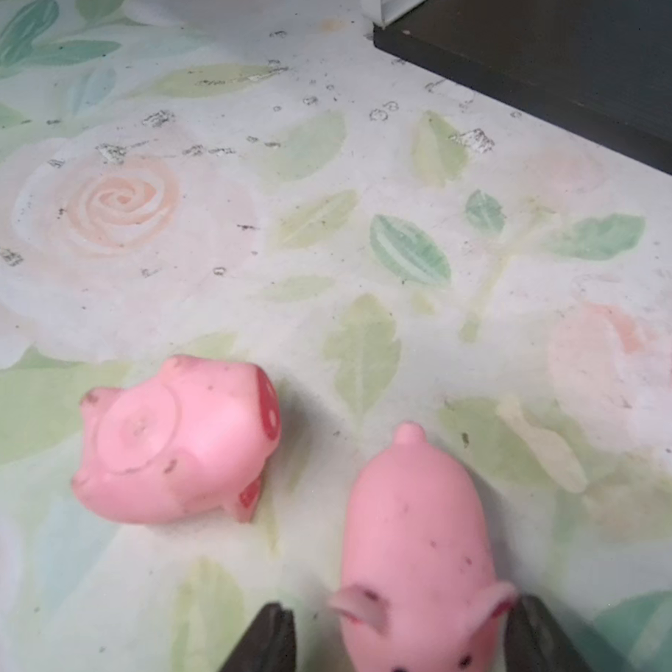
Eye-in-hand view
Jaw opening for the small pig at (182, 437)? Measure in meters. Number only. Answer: 0.04
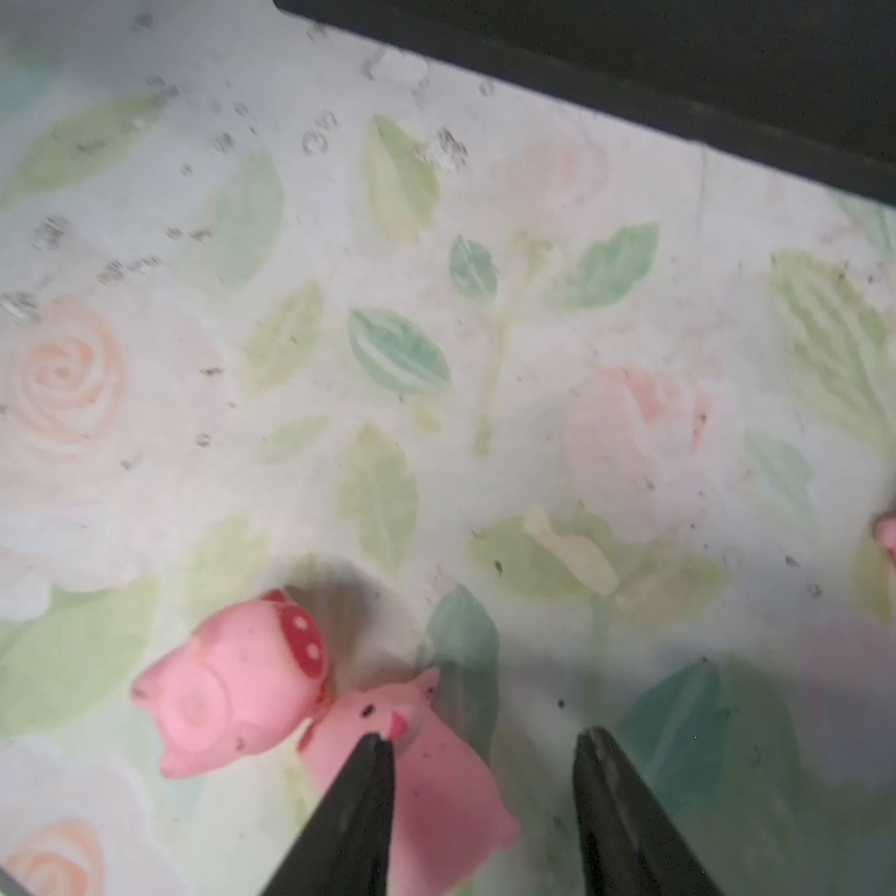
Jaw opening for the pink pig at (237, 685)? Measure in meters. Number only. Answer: 0.04
